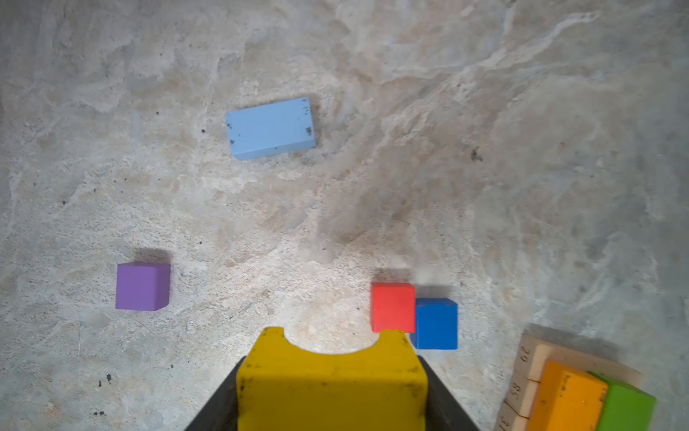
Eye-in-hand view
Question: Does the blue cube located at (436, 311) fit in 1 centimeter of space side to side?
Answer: nope

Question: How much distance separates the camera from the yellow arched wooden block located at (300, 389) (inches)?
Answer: The yellow arched wooden block located at (300, 389) sits about 2.8 inches away.

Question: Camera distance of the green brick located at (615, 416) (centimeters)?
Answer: 15.0 centimeters or so.

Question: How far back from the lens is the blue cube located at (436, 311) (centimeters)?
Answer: Approximately 16.9 centimeters.

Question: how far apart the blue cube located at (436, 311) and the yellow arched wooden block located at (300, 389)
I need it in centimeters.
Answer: Estimated: 12.8 centimeters.

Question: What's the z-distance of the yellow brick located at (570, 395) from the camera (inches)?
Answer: 6.0 inches, roughly.

